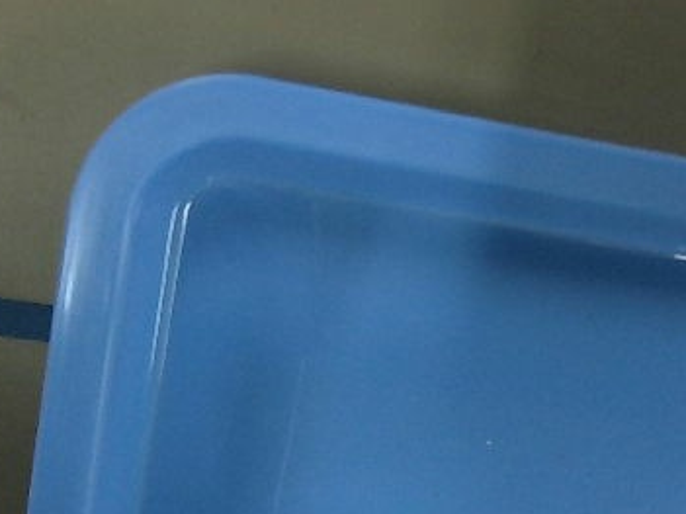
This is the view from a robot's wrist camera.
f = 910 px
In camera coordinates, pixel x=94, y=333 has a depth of 8.0 inches.
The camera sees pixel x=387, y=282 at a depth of 9.5 inches.
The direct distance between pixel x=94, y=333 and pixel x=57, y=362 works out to 0.4 inches.
